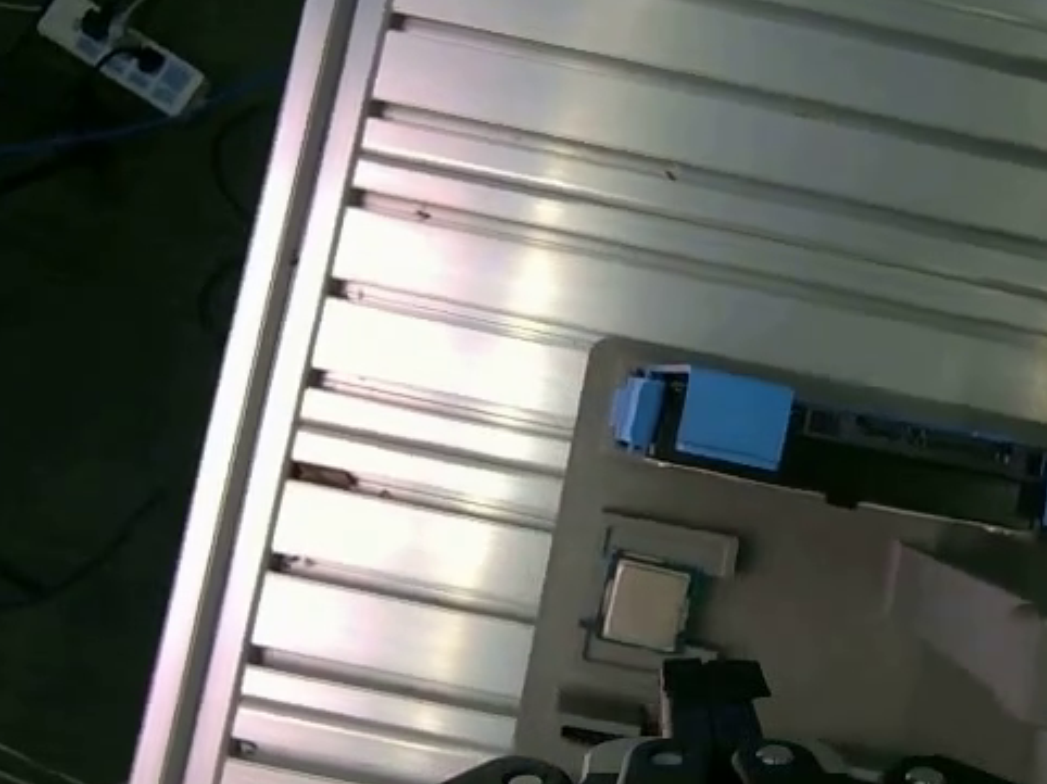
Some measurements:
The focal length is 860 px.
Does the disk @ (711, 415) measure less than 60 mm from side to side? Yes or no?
Yes
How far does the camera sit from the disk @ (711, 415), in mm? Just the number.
212
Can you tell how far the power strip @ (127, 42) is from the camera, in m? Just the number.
1.168
